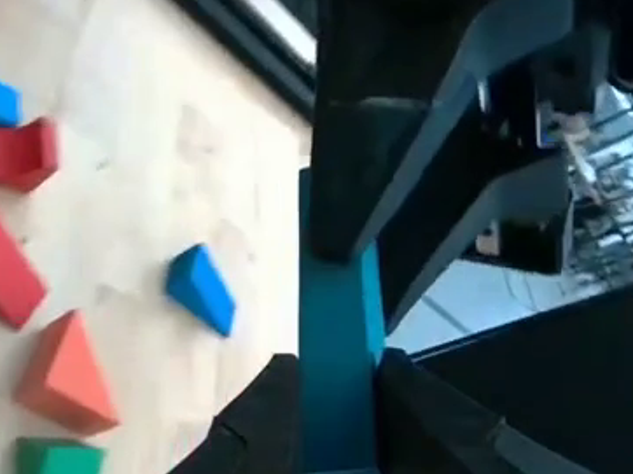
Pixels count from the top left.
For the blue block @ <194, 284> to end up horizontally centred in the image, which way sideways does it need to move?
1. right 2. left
1
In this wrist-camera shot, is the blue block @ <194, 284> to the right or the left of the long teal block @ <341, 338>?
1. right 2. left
2
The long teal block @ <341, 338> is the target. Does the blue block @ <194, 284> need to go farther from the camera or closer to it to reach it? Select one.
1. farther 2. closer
2
